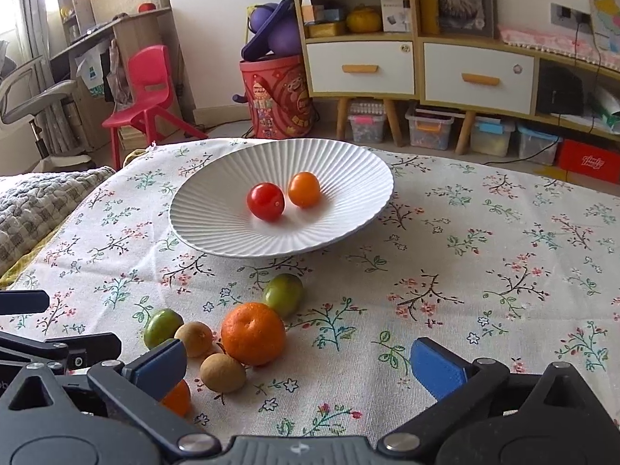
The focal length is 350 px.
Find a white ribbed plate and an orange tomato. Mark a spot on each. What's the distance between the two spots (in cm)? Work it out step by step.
White ribbed plate: at (211, 217), depth ≈ 31.9 cm
Orange tomato: at (305, 194), depth ≈ 33.0 cm
Difference across the image ≈ 9.1 cm
Depth difference = 33.0 - 31.9 = 1.1 cm
Straight-line distance = √(difference across the image² + depth difference²) = √(9.1² + 1.1²) = 9.2 cm
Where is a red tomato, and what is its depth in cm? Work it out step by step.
Pixel: (266, 202)
Opposite edges: (249, 192), (283, 209)
Apparent span = √((283 - 249)² + (209 - 192)²) = 38 px
Physical span ≈ 3.6 cm
Distance from the camera = focal length · physical span / apparent span = 350 · 3.6 / 38 = 33.2 cm
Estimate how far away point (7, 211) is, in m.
0.374
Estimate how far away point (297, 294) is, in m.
0.243
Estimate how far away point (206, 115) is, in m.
1.631
